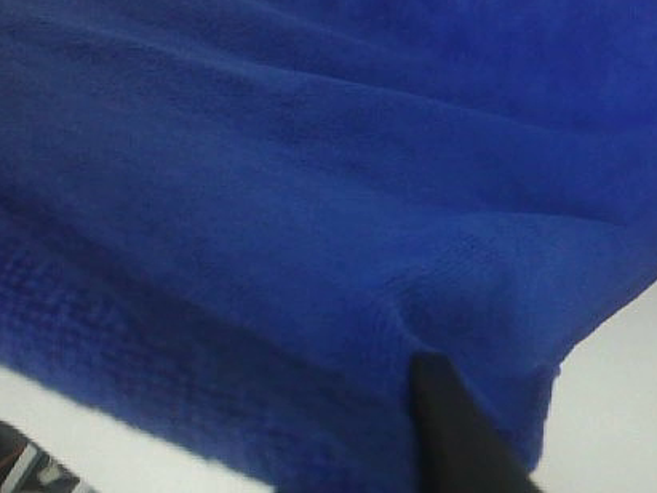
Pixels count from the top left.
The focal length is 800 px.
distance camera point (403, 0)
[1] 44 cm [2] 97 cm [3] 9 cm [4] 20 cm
1

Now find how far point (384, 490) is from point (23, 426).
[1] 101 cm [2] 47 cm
2

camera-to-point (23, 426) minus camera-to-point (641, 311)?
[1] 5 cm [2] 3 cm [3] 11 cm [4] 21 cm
3

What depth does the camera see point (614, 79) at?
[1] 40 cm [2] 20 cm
1

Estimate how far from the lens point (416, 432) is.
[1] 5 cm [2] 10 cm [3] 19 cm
2

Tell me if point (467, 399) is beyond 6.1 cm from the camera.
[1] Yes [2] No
1

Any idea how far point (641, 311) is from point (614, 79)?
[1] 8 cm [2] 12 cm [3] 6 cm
2

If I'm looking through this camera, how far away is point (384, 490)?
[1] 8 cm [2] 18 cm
1

